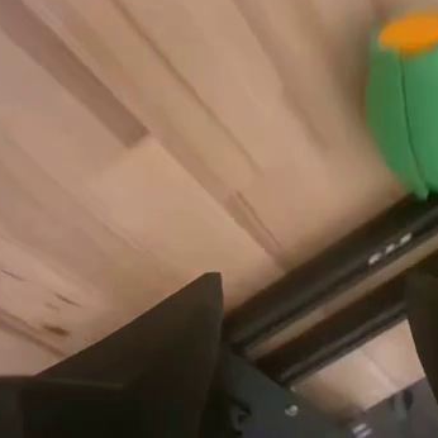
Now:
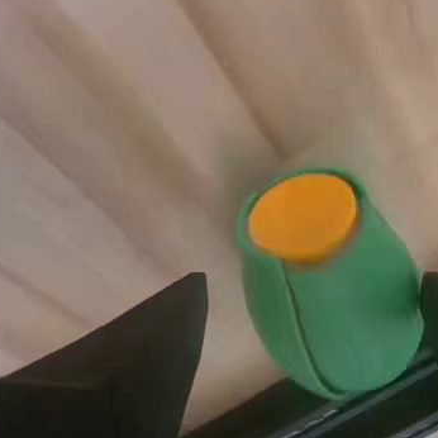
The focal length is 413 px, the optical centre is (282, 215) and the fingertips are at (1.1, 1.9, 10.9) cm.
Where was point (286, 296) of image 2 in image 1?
[398, 78]
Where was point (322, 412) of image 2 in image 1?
[400, 236]
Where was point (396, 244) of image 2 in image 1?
out of view
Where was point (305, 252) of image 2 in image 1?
[416, 41]
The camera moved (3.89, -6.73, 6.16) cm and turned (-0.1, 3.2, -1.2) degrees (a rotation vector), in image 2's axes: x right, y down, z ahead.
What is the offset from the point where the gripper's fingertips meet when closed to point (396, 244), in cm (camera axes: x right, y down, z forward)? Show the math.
In image 1: out of view, so can't triangulate
Depth by eye ≈ 11.1 cm
Right of the camera = (x - centre x) × depth / focal length = (396 - 282) × 11.1 / 413 = 3.1 cm
Down from the camera = (y - centre y) × depth / focal length = (244 - 215) × 11.1 / 413 = 0.8 cm
Offset = (right, down, depth) - fingertips = (3.1, 0.8, 11.1) - (1.1, 1.9, 10.9) = (2.0, -1.1, 0.2) cm
Is that point where the fingertips would close? maybe
